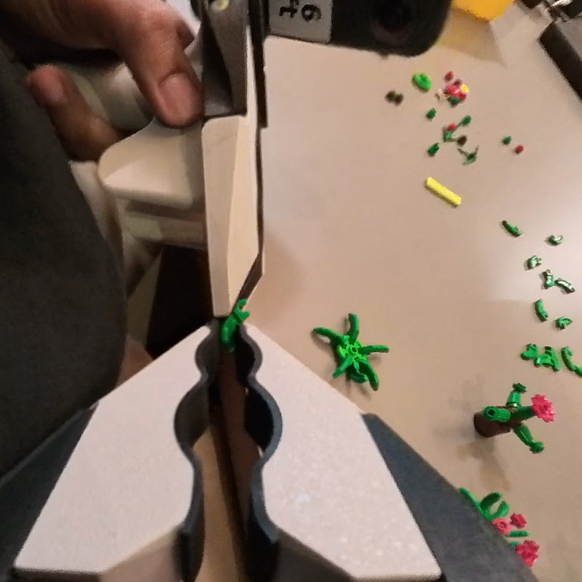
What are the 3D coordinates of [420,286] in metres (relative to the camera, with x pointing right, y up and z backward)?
(0.080, -0.001, -0.307)

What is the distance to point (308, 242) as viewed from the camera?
0.28 metres

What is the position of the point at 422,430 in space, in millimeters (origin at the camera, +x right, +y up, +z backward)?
(70, -79, -245)

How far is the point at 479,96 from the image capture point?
19.58 inches

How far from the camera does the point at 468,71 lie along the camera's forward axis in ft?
1.68

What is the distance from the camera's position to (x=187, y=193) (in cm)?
15.9

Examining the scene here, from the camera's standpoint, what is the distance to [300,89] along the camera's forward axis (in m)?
0.35

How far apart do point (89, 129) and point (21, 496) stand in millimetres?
162

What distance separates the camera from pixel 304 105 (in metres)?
0.34

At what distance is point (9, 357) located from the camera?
11.5cm

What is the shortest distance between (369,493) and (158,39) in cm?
16.2

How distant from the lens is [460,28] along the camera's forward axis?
0.56m

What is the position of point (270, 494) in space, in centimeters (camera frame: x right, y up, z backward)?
(-0.4, -3.5, -7.1)

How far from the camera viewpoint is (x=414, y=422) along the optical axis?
245 millimetres
